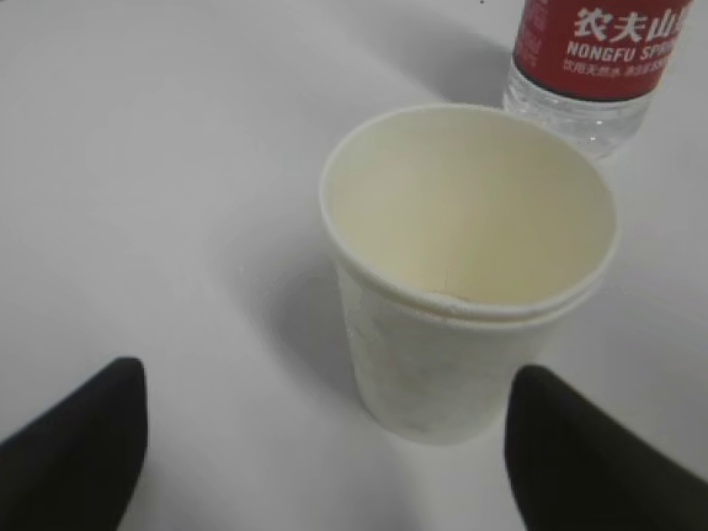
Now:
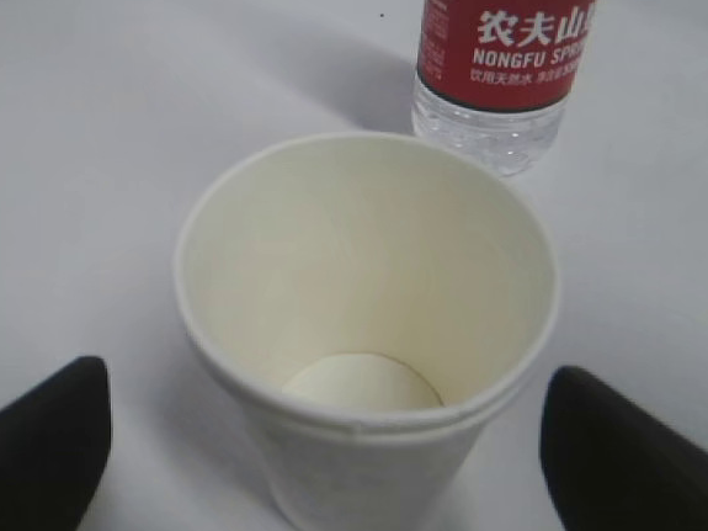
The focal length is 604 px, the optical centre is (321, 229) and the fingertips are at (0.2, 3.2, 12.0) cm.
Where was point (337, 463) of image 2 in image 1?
[428, 347]
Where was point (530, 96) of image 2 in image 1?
[617, 88]
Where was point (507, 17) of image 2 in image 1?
[603, 15]
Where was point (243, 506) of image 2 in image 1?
[333, 398]
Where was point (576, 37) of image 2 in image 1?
[667, 37]
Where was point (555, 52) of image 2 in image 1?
[645, 49]
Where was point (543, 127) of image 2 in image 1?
[627, 117]
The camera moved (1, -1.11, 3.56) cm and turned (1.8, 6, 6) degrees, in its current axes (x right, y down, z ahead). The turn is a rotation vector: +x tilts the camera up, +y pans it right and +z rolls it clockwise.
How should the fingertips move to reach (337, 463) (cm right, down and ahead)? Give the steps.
Match in image 1: (428, 347)
Lens distortion: small
With the camera's turn undone = (428, 347) rotated by (-1.8, -6, -6) degrees = (377, 357)
Disparity in y = 357 - 463 = -106 px
Pixels from centre = 357 - 229 = 128 px
Depth = (focal length * move down - pixels from centre * move ahead) / disparity = (604 * (-1.11) - 128 * 3.56) / (-106) = (-670.44 - 455.68) / (-106) = -1126.12 / (-106) = 10.6 cm
Right of the camera = (x - centre x) * depth / focal length = (337 - 321) * 10.6 / 604 = 0.3 cm
Down from the camera = (y - centre y) * depth / focal length = (463 - 229) * 10.6 / 604 = 4.1 cm
From the fingertips = (right, down, depth) - fingertips = (0.3, 4.1, 10.6) - (0.2, 3.2, 12.0) = (0.1, 0.9, -1.4) cm
Is that point where the fingertips would close? yes
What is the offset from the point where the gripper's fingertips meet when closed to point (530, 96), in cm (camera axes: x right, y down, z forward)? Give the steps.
Match in image 1: (617, 88)
Lens distortion: small
With the camera's turn undone = (617, 88) rotated by (-1.8, -6, -6) degrees = (526, 88)
Disparity in y = 88 - 96 = -8 px, too small to triangulate
Depth by eye ~ 22.6 cm
Right of the camera = (x - centre x) * depth / focal length = (530 - 321) * 22.6 / 604 = 7.8 cm
Down from the camera = (y - centre y) * depth / focal length = (96 - 229) * 22.6 / 604 = -5.0 cm
From the fingertips = (right, down, depth) - fingertips = (7.8, -5.0, 22.6) - (0.2, 3.2, 12.0) = (7.6, -8.2, 10.6) cm
Is that point where the fingertips would close? no
